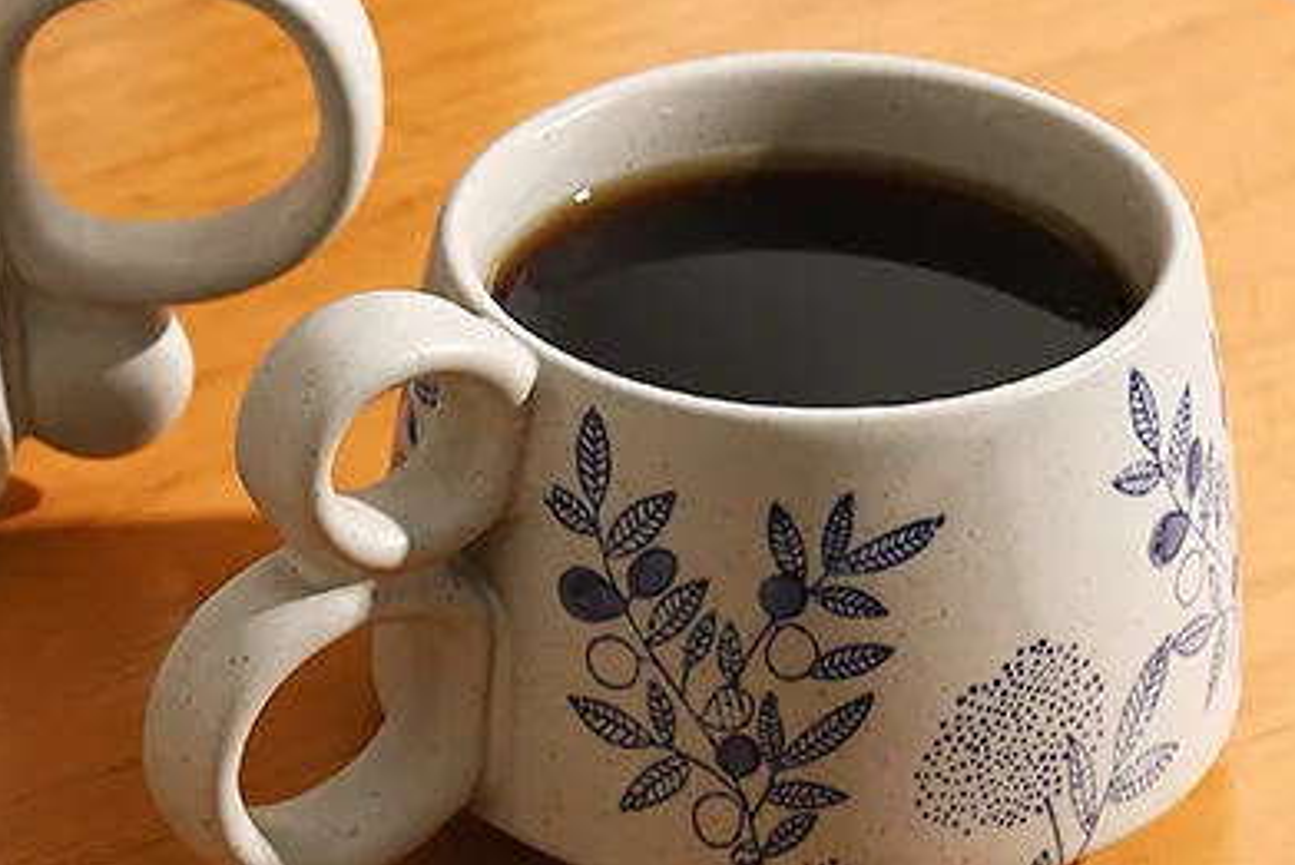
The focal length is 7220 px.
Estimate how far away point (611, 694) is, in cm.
76.3
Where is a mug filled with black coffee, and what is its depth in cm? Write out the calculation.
Position in the image: (753, 502)
Endpoints: (157, 691), (1210, 362)
Apparent size = sqrt((1210 - 157)^2 + (691 - 362)^2) = 1103 px
Real size ≈ 11.7 cm
Depth = focal length * real size / apparent size = 7220 * 11.7 / 1103 = 76.6 cm
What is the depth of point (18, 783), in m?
0.803
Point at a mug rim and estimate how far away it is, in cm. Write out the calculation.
Position in the image: (809, 67)
Endpoints: (438, 227), (1193, 240)
Apparent size = sqrt((1193 - 438)^2 + (240 - 227)^2) = 755 px
Real size ≈ 8.2 cm
Depth = focal length * real size / apparent size = 7220 * 8.2 / 755 = 78.4 cm
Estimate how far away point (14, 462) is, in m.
0.854
